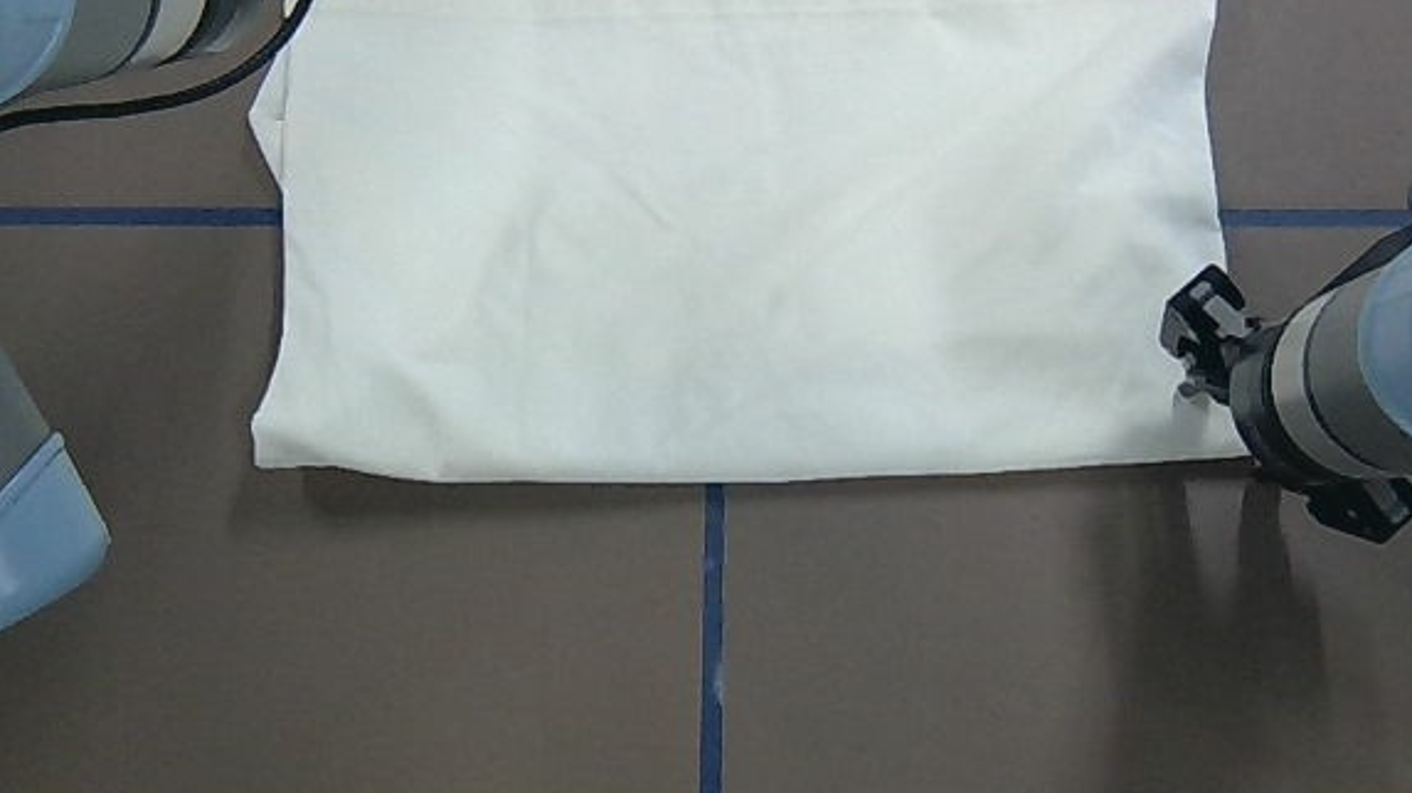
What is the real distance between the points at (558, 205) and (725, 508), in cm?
18.0
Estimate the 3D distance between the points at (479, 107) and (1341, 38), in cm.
47.0
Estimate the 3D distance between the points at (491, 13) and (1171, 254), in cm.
38.5
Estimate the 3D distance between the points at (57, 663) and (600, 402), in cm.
28.5
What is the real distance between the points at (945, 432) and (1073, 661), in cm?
12.5
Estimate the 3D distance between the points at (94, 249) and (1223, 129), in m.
0.598
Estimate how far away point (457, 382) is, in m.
0.829
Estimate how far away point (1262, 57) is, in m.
0.938
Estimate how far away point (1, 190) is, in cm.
89.8
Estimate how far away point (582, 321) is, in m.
0.860
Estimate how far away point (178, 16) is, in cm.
61.0
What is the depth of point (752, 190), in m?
0.893
